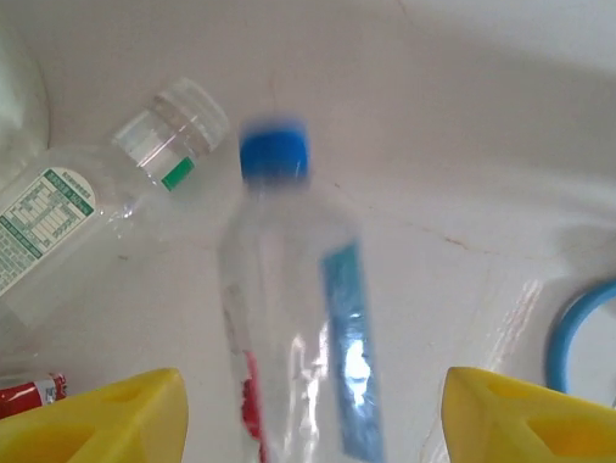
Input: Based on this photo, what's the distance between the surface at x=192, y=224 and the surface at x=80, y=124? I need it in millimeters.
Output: Roughly 92 millimeters.
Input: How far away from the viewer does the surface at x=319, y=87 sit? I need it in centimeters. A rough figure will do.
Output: Roughly 29 centimeters from the viewpoint.
